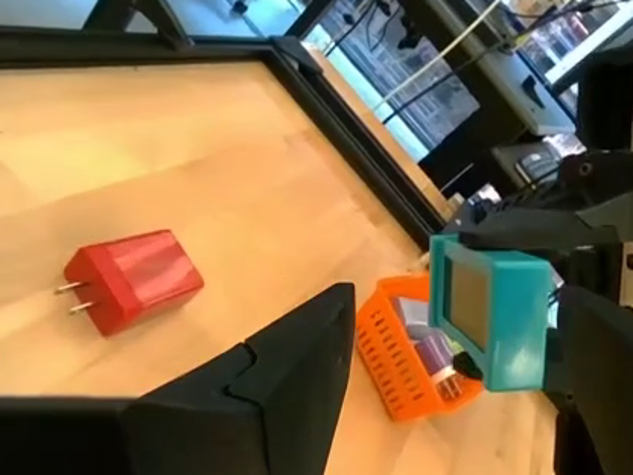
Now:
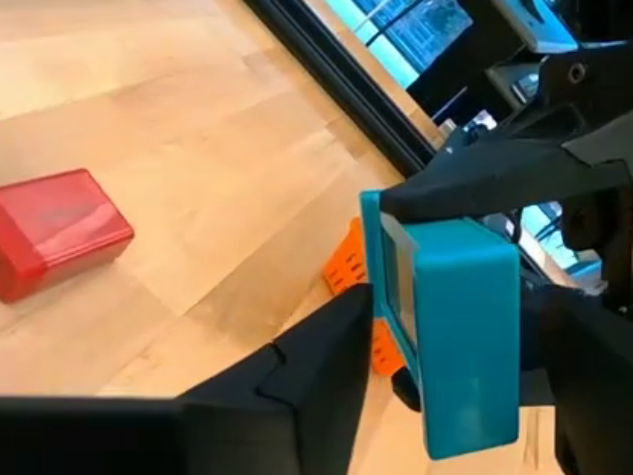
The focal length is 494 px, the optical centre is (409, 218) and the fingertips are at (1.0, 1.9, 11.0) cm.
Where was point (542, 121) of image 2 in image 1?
[561, 199]
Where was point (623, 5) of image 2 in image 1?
[619, 128]
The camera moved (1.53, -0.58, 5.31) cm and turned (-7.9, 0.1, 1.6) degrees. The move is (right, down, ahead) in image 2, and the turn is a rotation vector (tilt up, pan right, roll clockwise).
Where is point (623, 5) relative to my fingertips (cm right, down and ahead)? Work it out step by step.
In image 1: (619, 128)
Lens distortion: small
Corrected for the turn = (619, 128) rotated by (7.9, -0.1, -1.6) degrees = (622, 49)
Shift in y = 49 - 5 = 44 px
Pixels from centre = 49 - 218 = -169 px
Depth = (focal length × move down - pixels from centre × move ahead) / shift = (494 × (-0.58) - (-169) × 5.31) / 44 = (-286.52 - (-897.39)) / 44 = 610.87 / 44 = 13.9 cm
Right of the camera = (x - centre x) × depth / focal length = (623 - 409) × 13.9 / 494 = 6.0 cm
Down from the camera = (y - centre y) × depth / focal length = (5 - 218) × 13.9 / 494 = -6.0 cm
Offset = (right, down, depth) - fingertips = (6.0, -6.0, 13.9) - (1.0, 1.9, 11.0) = (5.0, -7.9, 2.9) cm
Between the fingers? no
